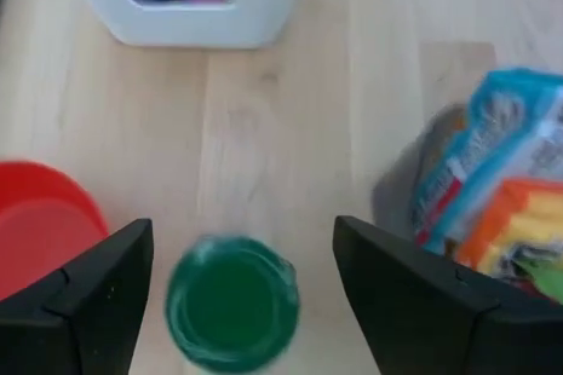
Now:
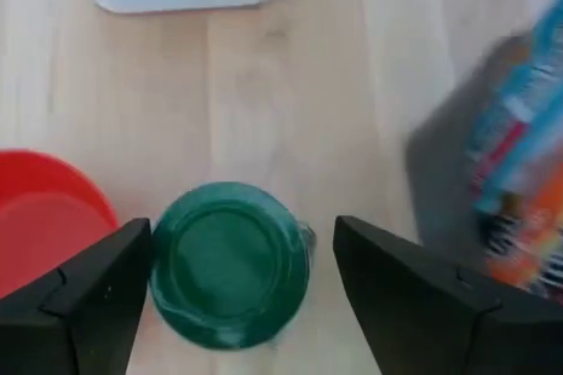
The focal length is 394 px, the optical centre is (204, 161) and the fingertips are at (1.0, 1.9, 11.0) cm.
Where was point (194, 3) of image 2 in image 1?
[198, 42]
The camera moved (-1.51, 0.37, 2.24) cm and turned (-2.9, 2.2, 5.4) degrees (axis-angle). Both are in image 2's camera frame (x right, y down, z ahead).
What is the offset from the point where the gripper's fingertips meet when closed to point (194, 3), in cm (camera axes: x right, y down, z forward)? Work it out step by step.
Match in image 1: (198, 42)
Lens distortion: small
Corrected for the turn = (198, 42) rotated by (2.9, -2.2, -5.4) degrees = (170, 22)
Disparity in x = 170 − 194 = -24 px
Pixels from centre = 170 − 204 = -34 px
Depth = (focal length × move right − pixels from centre × move ahead) ÷ disparity = (394 × (-1.51) − (-34) × 2.24) ÷ (-24) = (-594.94 − (-76.16)) ÷ (-24) = -518.78 ÷ (-24) = 21.6 cm
Right of the camera = (x − centre x) × depth ÷ focal length = (194 − 204) × 21.6 ÷ 394 = -0.5 cm
Down from the camera = (y − centre y) × depth ÷ focal length = (3 − 161) × 21.6 ÷ 394 = -8.7 cm
From the fingertips = (right, down, depth) − fingertips = (-0.5, -8.7, 21.6) − (1.0, 1.9, 11.0) = (-1.5, -10.6, 10.6) cm
Is that point where the fingertips would close? no
